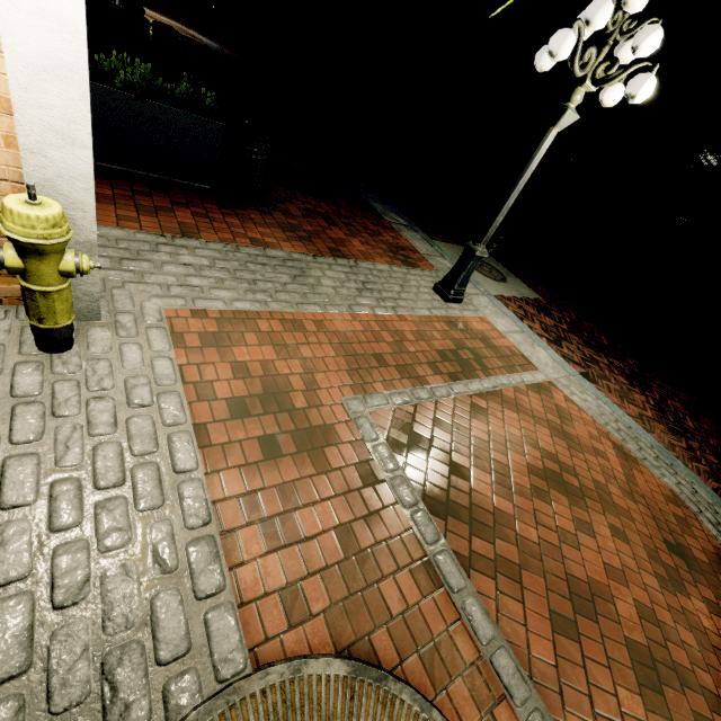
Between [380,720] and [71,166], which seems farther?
[71,166]

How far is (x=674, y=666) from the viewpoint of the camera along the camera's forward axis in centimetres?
247

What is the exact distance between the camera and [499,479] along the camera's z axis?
3100 millimetres

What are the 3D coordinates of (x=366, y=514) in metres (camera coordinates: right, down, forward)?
(0.04, 1.01, 2.38)

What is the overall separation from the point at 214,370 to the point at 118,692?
1.84 m

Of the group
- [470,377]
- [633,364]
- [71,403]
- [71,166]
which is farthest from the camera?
[633,364]

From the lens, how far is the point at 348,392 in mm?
3168

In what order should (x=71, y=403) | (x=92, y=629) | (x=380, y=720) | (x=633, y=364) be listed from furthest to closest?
1. (x=633, y=364)
2. (x=71, y=403)
3. (x=380, y=720)
4. (x=92, y=629)

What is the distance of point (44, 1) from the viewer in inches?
60.9

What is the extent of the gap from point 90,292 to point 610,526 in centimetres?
458

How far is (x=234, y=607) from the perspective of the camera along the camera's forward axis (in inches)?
67.7

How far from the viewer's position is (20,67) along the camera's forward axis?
1.64 m

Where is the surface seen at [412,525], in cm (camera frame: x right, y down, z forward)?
(35, 111, 242)

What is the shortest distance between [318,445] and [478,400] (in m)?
2.01

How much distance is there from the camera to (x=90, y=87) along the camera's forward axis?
3855 millimetres

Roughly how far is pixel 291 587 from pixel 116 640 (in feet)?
2.51

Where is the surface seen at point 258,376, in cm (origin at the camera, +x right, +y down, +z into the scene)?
(-82, 13, 290)

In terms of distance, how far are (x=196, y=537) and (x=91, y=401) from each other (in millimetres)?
1075

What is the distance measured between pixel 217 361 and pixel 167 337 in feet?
1.37

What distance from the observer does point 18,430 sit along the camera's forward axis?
1.91m

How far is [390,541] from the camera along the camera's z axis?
230 centimetres

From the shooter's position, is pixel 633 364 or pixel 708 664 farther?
pixel 633 364

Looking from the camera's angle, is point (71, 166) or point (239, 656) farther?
point (71, 166)
